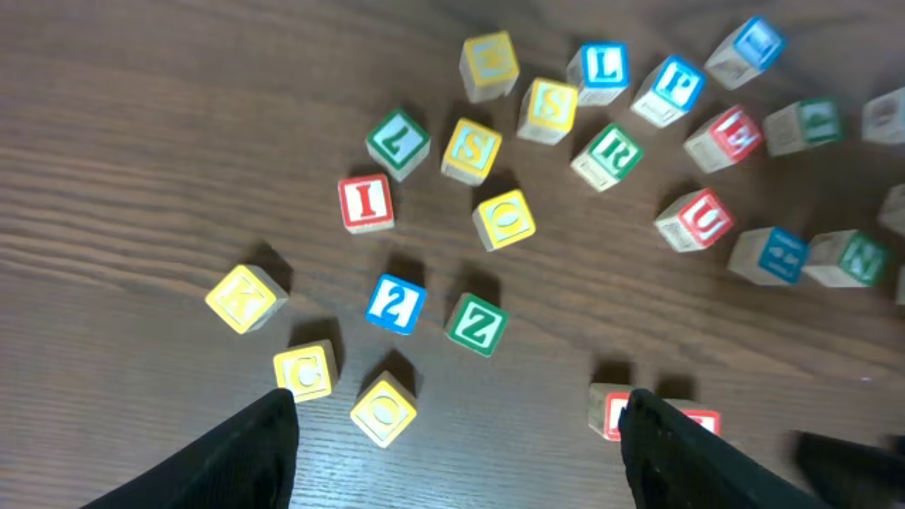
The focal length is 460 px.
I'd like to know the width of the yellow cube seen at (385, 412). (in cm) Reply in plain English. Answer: About 3.4 cm, judging by the image.
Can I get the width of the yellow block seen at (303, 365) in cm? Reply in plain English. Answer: Around 3.4 cm, I'd say.
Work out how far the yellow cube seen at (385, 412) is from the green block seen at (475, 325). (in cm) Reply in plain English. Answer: Around 7.4 cm, point to point.
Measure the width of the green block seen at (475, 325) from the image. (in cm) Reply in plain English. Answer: I'd put it at 3.2 cm.
